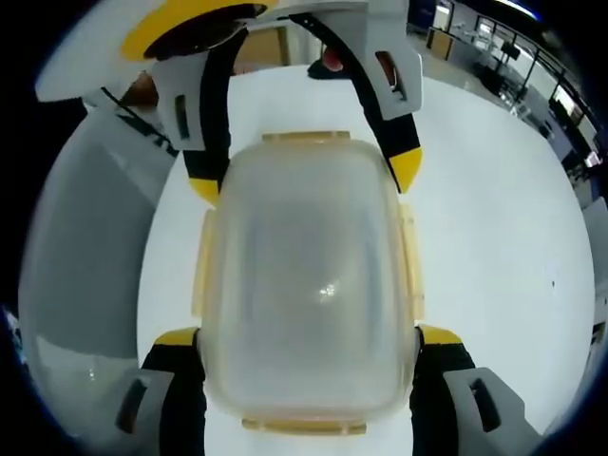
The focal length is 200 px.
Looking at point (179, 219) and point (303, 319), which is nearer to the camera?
point (303, 319)

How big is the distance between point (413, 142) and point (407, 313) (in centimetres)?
12.0

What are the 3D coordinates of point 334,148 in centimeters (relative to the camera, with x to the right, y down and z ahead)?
(2.6, -8.3, 18.2)

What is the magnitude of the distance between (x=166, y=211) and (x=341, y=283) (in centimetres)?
21.4

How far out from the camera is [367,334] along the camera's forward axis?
14.6cm

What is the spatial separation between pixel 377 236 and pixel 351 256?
3.0cm

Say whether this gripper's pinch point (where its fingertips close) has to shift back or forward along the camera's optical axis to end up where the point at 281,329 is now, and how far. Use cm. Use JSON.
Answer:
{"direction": "forward", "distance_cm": 2.9}

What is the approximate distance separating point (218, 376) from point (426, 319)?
0.18 meters

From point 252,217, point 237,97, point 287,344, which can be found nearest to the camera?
point 287,344

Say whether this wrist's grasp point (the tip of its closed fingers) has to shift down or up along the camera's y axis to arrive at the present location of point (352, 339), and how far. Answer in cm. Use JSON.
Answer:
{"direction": "down", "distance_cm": 3.2}

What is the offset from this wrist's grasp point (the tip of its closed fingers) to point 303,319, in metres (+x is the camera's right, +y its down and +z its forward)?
(-0.015, 0.017, 0.032)

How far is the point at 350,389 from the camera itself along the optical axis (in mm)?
120

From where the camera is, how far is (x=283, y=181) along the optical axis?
185 mm

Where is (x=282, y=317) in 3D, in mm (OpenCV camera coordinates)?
(-21, 71, 161)

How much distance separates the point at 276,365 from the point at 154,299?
0.14 metres

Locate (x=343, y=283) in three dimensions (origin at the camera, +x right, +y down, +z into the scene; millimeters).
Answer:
(31, 43, 169)

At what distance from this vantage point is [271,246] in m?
0.18

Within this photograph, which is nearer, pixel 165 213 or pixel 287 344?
pixel 287 344

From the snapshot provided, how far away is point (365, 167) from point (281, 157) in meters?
0.08

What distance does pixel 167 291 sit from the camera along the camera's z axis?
164mm

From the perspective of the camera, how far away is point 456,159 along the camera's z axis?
0.21 metres

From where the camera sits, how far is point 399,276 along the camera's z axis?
0.15 metres

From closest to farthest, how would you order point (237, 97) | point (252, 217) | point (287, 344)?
point (287, 344) → point (252, 217) → point (237, 97)

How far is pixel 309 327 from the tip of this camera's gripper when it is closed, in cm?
3.9

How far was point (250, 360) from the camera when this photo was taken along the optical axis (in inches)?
5.42

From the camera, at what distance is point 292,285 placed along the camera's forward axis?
0.17m
